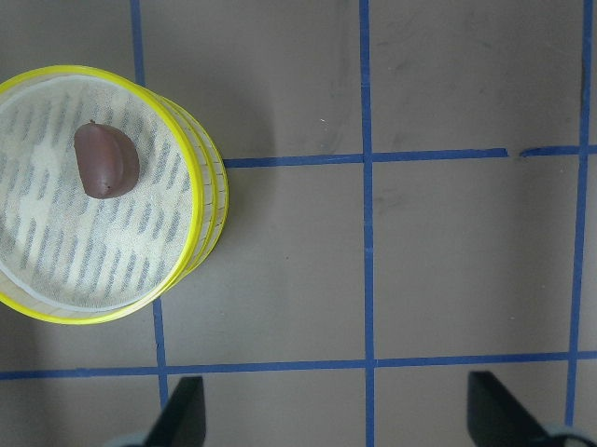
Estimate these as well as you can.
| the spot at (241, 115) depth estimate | 18.5 inches. |
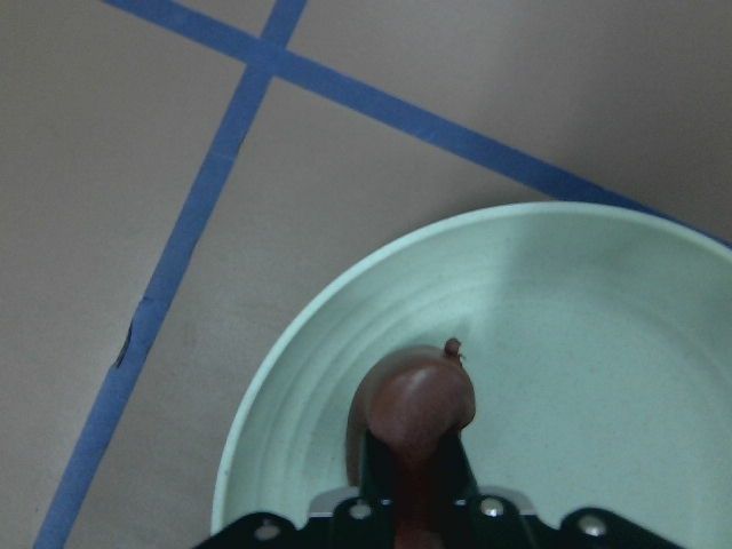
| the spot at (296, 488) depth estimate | 6.8 inches. |
